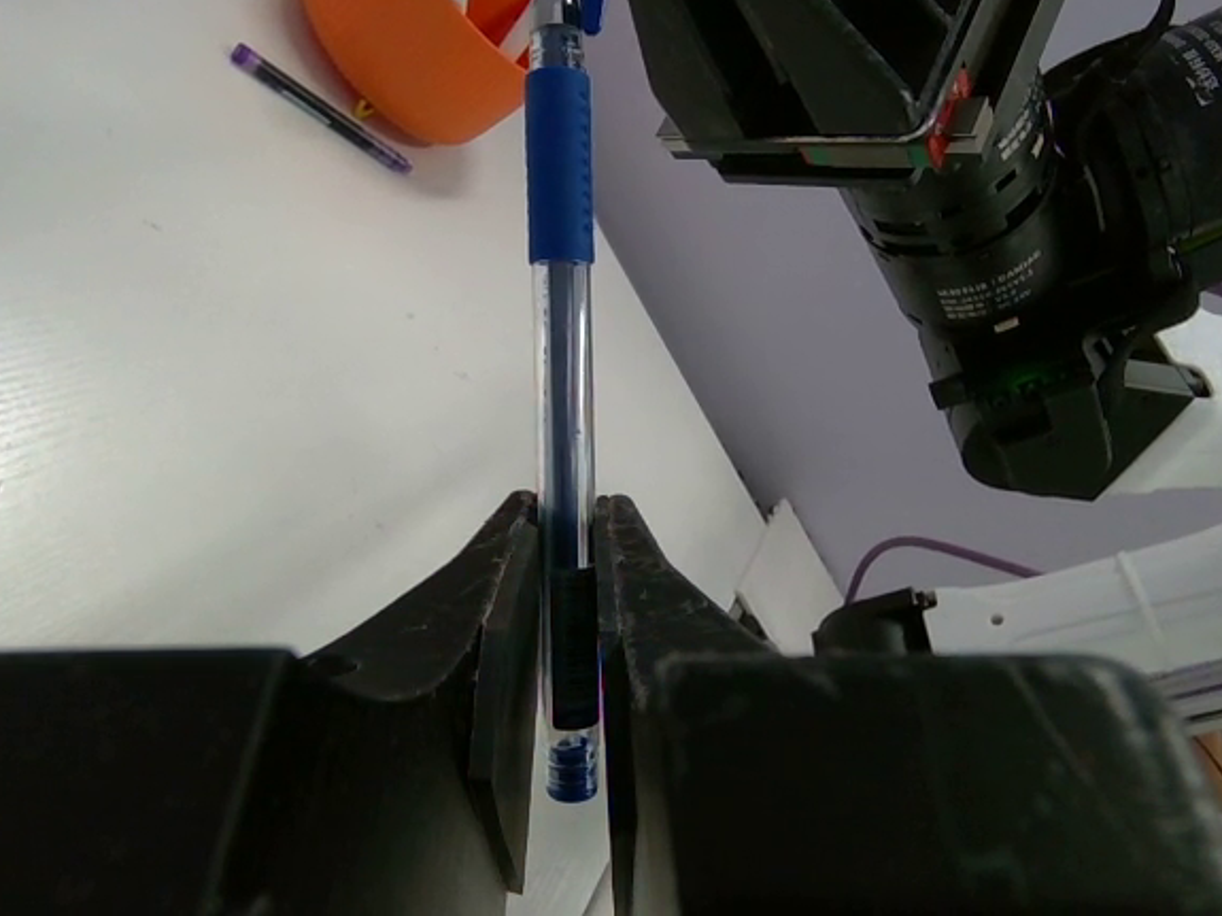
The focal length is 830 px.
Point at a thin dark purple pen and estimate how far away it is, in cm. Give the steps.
Pixel: (317, 105)
Edges: (232, 49), (408, 169)
Apparent span = sqrt((408 - 232)**2 + (169 - 49)**2) = 213 px
True span ~ 11.2 cm
Distance = focal length * true span / apparent span = 830 * 11.2 / 213 = 43.6 cm
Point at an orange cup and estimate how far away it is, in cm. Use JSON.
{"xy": [396, 56], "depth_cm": 45.0}
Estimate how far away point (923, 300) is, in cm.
25.4
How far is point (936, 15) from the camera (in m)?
0.157
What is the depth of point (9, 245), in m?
0.280
